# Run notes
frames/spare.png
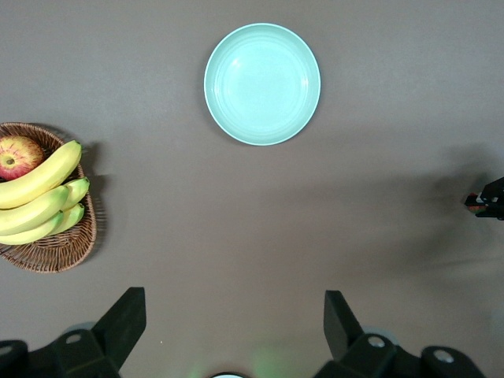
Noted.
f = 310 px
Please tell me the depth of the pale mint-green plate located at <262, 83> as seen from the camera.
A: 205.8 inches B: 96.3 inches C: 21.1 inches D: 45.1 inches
C: 21.1 inches
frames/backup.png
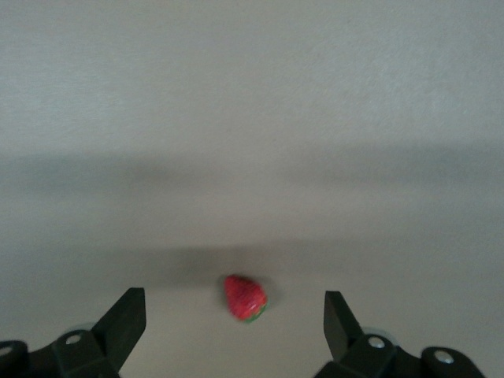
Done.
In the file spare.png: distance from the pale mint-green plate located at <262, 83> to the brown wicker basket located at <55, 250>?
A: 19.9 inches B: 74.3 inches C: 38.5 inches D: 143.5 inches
A: 19.9 inches
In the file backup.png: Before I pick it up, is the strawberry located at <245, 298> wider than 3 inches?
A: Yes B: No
B: No
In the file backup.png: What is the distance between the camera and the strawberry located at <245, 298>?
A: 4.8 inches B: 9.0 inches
B: 9.0 inches
